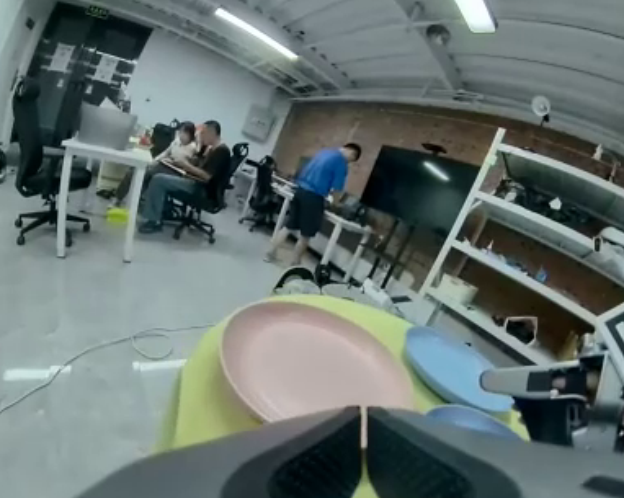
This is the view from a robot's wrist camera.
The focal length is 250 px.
Input: Between point x=244, y=237 and point x=170, y=217, which is nearer the lens?
A: point x=170, y=217
B: point x=244, y=237
Output: A
Input: Tell me which of point x=428, y=95 and point x=240, y=296 is more distant from the lens.
A: point x=240, y=296
B: point x=428, y=95
Output: B
Input: Looking from the camera, how much further away is point x=352, y=240 than point x=182, y=227?
A: 27 cm
B: 41 cm
C: 63 cm
D: 18 cm
Output: C
